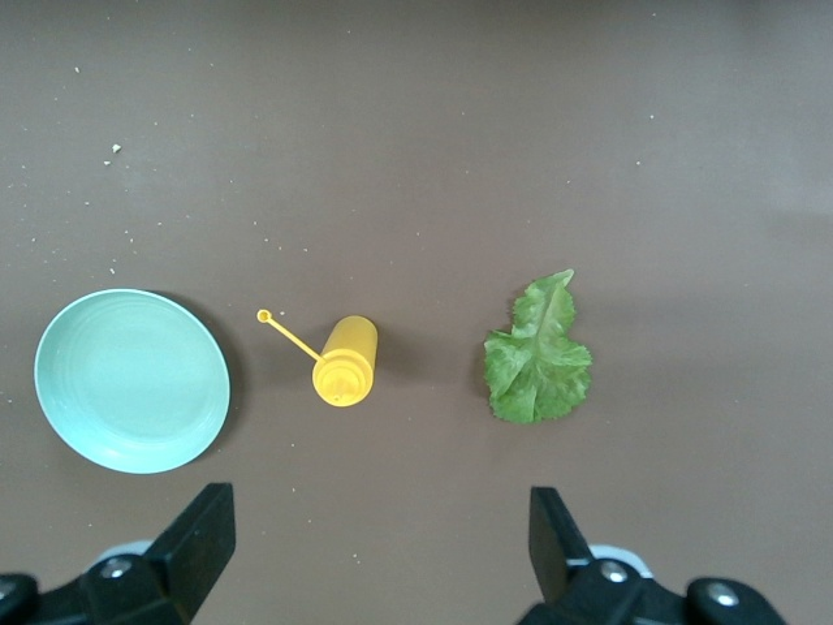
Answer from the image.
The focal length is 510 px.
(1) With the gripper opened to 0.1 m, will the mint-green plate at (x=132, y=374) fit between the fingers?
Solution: No.
